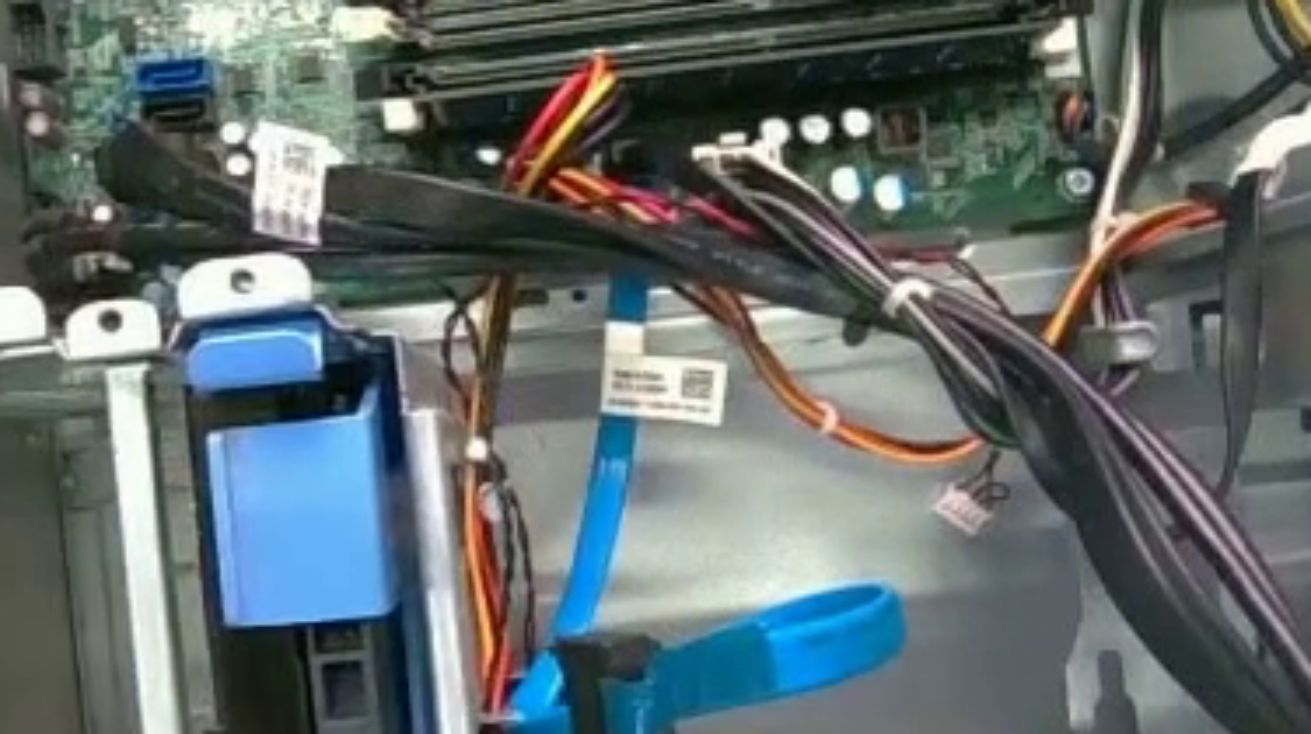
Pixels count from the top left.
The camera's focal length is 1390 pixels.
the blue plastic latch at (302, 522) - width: 2 cm
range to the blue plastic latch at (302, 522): 18 cm
